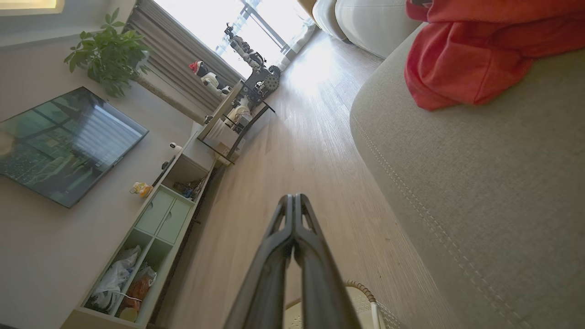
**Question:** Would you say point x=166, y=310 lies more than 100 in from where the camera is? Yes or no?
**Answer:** no

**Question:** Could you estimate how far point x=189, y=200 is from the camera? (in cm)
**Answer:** It's roughly 196.9 cm from the lens.

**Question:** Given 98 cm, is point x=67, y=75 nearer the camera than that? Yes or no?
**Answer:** no

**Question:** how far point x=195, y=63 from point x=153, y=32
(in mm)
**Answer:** Close to 782 mm.

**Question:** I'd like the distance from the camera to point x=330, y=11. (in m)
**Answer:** It's 1.520 m away.

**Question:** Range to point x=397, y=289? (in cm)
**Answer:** Close to 51.1 cm.

